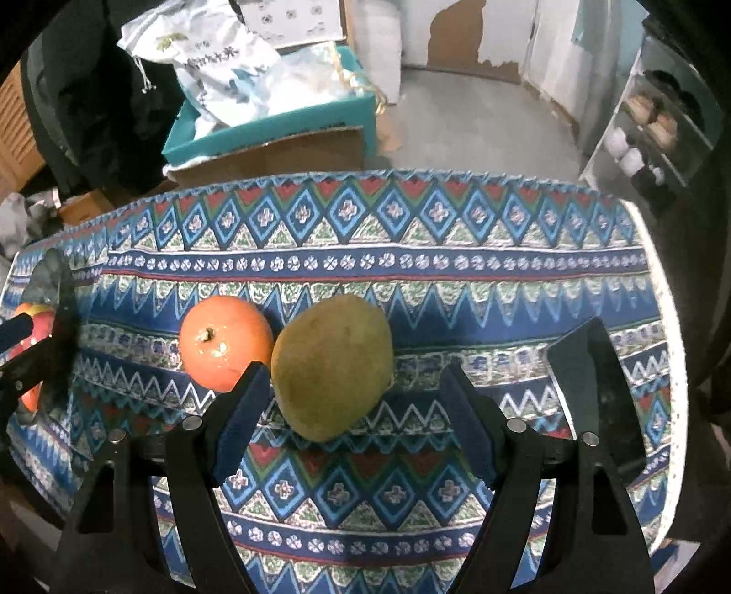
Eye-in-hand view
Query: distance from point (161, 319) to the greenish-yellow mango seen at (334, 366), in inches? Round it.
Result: 7 in
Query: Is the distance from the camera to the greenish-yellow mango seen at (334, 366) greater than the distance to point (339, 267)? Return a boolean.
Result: False
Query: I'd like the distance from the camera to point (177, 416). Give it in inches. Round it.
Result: 7 in
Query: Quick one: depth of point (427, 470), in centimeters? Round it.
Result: 15 cm
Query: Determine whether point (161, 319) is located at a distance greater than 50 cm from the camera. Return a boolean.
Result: False
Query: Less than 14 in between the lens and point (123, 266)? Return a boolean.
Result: True
